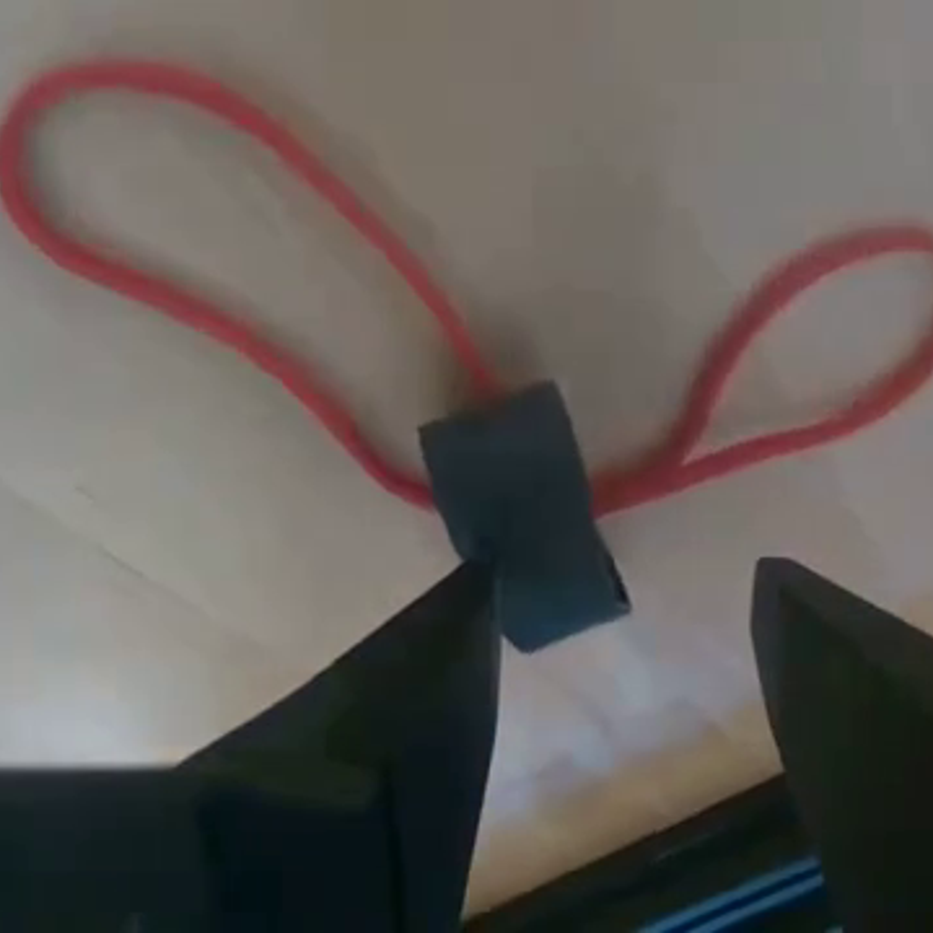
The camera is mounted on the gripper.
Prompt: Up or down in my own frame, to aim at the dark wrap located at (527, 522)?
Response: Up

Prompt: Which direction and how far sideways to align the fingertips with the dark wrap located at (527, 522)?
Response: Left: 0.011 meters

